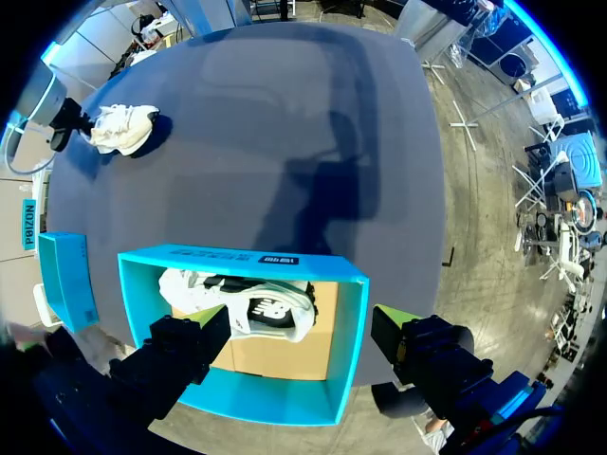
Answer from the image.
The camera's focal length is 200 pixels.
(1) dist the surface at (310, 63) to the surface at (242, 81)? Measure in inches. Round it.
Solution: 6 inches
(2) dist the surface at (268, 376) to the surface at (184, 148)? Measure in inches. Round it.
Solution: 21 inches
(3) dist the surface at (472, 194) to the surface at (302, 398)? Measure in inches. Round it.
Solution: 68 inches
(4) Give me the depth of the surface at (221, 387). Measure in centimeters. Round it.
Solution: 31 centimeters
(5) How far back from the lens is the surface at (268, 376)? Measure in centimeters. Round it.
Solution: 36 centimeters
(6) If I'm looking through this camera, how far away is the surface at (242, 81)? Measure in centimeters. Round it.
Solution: 34 centimeters
